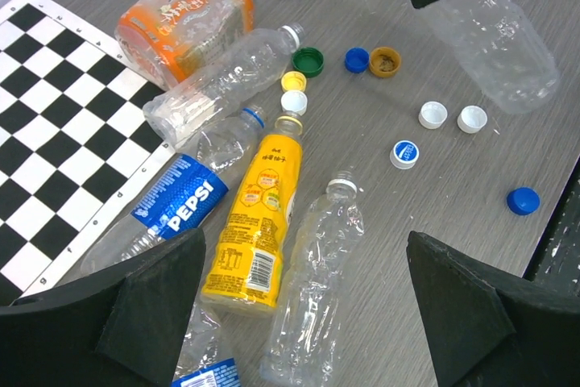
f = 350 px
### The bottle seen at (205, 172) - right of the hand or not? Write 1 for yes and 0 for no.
0

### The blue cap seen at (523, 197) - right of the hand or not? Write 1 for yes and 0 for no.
1

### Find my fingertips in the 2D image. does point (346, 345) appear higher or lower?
lower

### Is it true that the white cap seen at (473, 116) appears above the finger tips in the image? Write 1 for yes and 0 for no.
1

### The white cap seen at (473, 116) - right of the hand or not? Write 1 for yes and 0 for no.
1

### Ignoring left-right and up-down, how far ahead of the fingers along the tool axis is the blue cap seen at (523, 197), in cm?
approx. 15.8 cm

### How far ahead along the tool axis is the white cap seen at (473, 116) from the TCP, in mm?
approx. 256 mm

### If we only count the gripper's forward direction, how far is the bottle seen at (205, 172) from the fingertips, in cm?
approx. 15.0 cm

